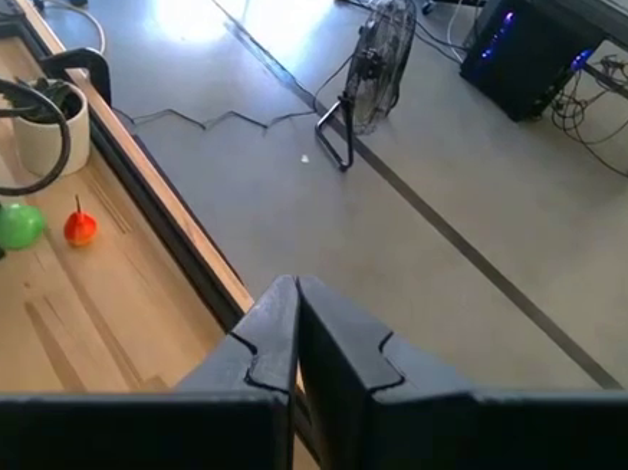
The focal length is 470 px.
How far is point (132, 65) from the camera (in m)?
2.102
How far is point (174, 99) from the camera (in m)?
2.007
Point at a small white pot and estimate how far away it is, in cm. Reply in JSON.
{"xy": [36, 134], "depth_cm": 45.9}
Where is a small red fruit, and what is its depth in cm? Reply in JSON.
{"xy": [81, 226], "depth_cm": 44.6}
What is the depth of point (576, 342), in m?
1.639
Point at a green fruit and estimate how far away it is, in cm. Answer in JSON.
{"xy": [13, 224], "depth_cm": 43.7}
